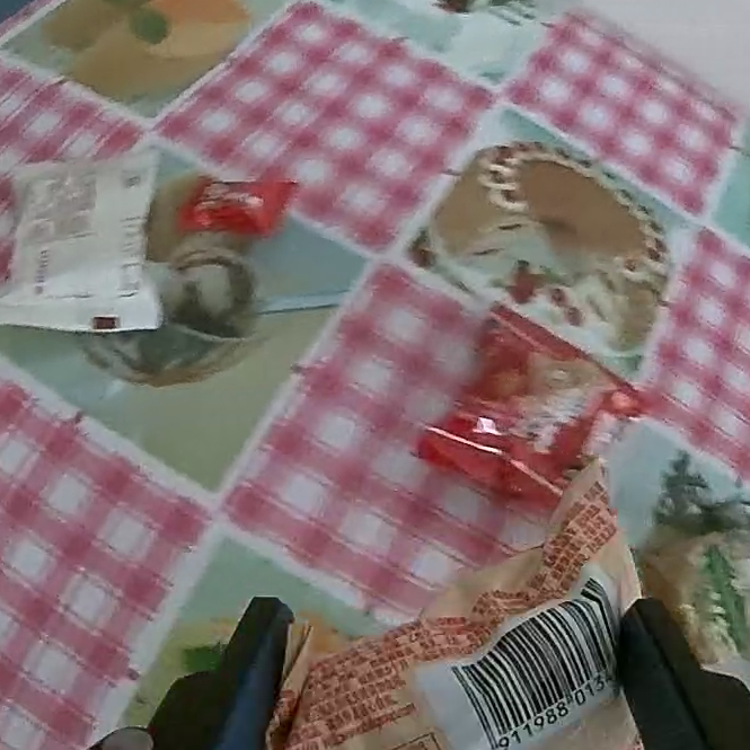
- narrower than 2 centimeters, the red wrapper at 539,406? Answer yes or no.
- no
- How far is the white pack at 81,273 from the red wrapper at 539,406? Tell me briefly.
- roughly 17.0 centimeters
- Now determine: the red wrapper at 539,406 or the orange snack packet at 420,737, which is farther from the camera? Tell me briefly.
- The red wrapper, by depth.
